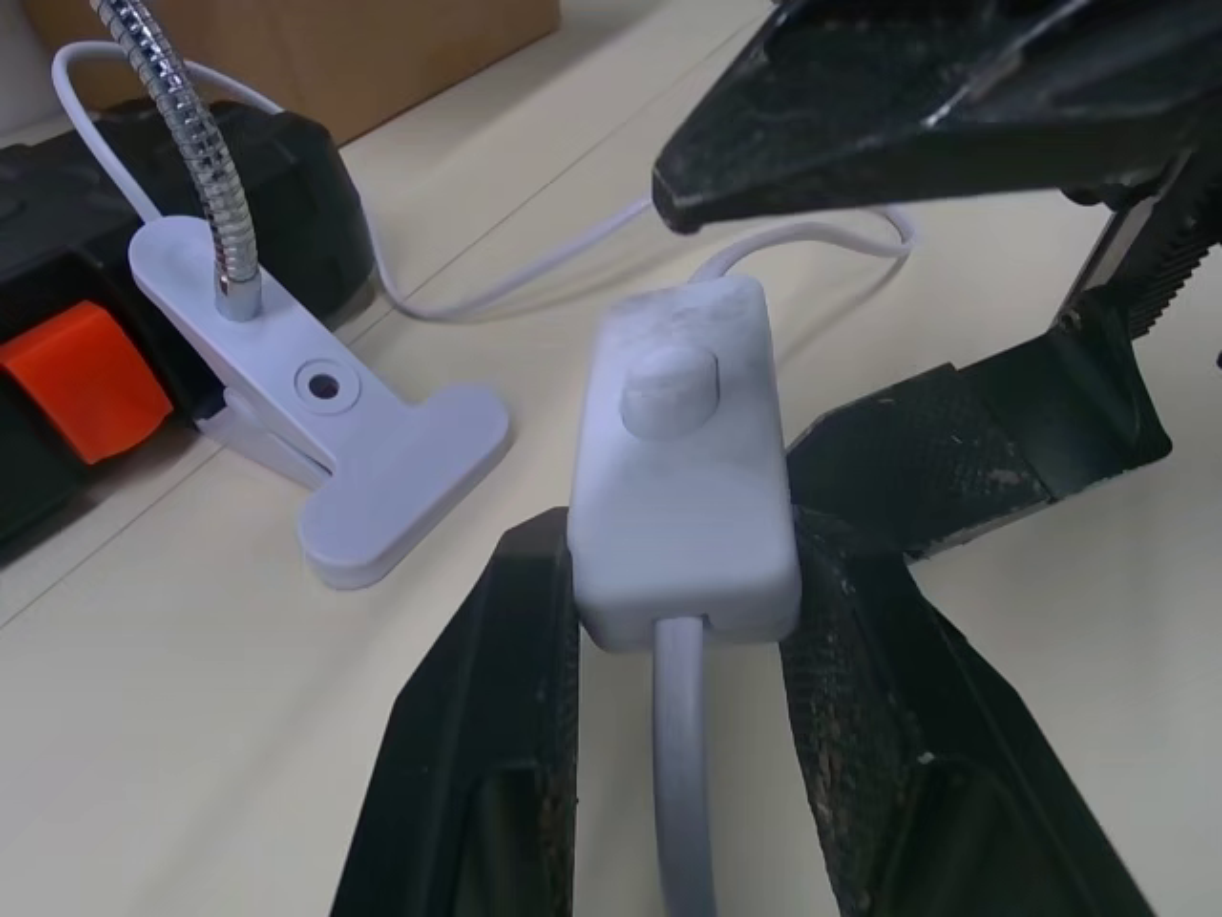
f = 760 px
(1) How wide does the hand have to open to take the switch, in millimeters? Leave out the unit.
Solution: 26
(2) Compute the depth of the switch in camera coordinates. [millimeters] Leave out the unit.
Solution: 89
